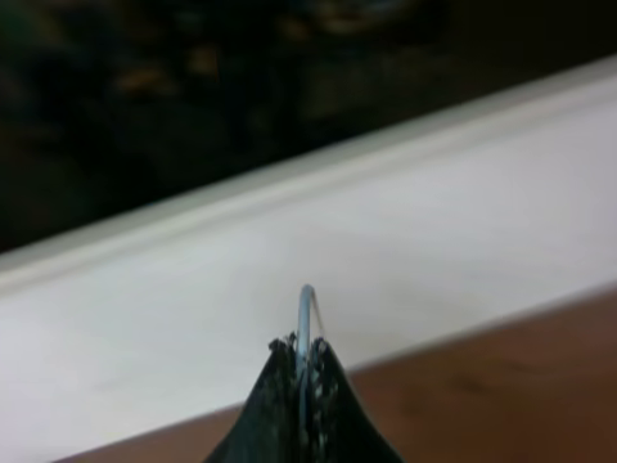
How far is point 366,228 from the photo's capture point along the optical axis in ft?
1.692

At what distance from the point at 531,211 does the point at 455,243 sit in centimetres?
10.4

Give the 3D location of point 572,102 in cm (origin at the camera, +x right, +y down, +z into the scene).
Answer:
(30.4, -14.9, 48.7)

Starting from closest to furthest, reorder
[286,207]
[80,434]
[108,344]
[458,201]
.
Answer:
1. [286,207]
2. [458,201]
3. [108,344]
4. [80,434]

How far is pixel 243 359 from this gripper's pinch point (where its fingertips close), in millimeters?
553

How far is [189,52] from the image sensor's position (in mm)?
460

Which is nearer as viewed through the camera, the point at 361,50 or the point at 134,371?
the point at 361,50

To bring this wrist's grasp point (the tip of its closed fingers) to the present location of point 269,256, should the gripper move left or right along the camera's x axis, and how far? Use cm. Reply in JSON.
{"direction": "left", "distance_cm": 4.5}

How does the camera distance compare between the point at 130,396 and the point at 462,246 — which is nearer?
the point at 462,246

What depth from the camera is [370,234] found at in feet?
1.712

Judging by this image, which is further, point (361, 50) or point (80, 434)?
point (80, 434)

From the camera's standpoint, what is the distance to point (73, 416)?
24.72 inches

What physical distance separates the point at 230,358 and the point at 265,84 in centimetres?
38.5

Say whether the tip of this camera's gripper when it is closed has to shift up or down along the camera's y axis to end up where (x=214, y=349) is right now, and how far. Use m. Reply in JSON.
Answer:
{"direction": "down", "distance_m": 0.134}

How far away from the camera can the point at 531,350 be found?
66.9 centimetres

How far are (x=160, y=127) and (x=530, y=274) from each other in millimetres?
548

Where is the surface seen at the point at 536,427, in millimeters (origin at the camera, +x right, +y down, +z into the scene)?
(313, 269, 581)

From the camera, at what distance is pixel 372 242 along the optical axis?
1.736ft

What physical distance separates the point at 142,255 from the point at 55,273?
0.356ft

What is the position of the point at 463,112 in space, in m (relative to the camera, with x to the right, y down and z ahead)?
(0.186, -0.143, 0.507)

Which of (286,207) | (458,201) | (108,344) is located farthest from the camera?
(108,344)

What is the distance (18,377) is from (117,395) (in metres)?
0.135

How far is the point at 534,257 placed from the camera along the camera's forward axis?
23.56 inches

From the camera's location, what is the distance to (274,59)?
0.477 m

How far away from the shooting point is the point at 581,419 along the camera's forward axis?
575mm

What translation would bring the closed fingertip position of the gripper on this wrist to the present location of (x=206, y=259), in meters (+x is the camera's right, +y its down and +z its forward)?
(-0.120, -0.001, 0.405)

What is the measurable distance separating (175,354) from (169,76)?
372mm
